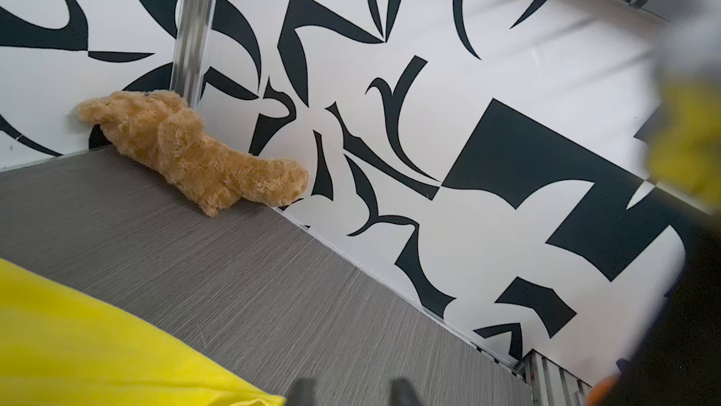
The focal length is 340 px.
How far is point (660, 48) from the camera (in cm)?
37.9
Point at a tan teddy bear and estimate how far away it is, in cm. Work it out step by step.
Pixel: (151, 126)
Opposite edges: (94, 99), (282, 205)
Apparent span = √((282 - 94)² + (205 - 99)²) = 216 px
True span ≈ 29.7 cm
Distance from the camera = focal length · true span / apparent span = 340 · 29.7 / 216 = 46.8 cm
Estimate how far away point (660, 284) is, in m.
0.462
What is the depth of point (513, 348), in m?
0.563
